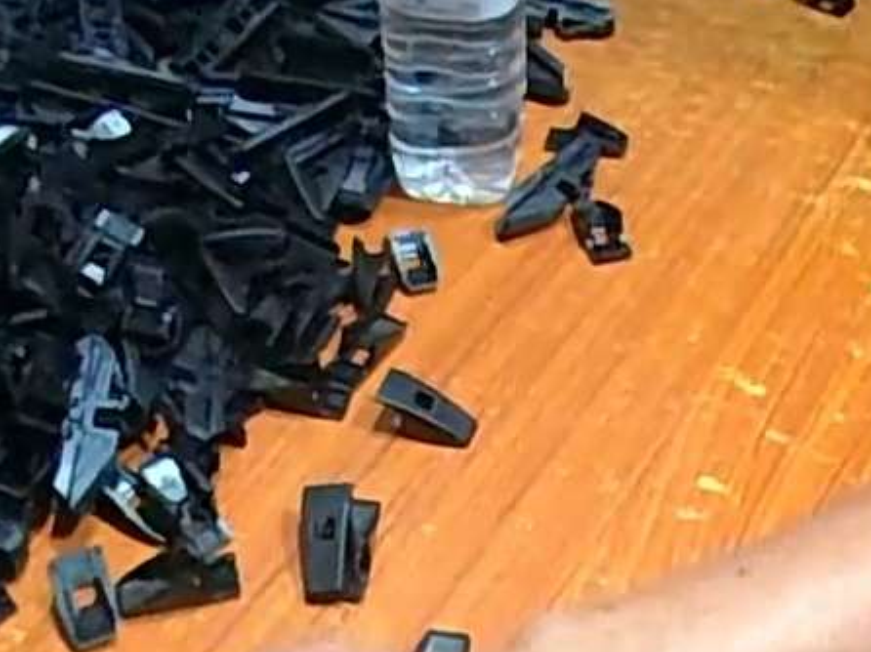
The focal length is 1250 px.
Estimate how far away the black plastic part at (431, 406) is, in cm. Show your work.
Opposite edges: (378, 387), (471, 444)
True size ~ 4.3 cm
Size in pixels = sqrt((471 - 378)**2 + (444 - 387)**2) = 109 px
Distance from the camera = focal length * true size / size in pixels = 1250 * 4.3 / 109 = 49.3 cm
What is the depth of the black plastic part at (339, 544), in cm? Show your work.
Opposite edges: (339, 483), (339, 604)
True size ~ 4.3 cm
Size in pixels = 604 - 483 = 121 px
Distance from the camera = focal length * true size / size in pixels = 1250 * 4.3 / 121 = 44.4 cm
